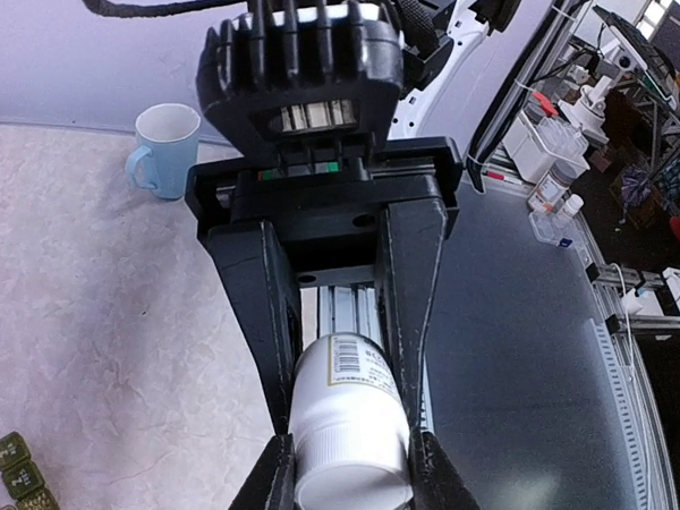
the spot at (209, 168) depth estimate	13.6 cm
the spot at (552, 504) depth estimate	37.9 cm
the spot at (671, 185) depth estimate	223.1 cm
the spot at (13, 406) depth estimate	29.7 cm
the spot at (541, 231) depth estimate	67.5 cm
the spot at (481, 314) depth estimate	53.0 cm
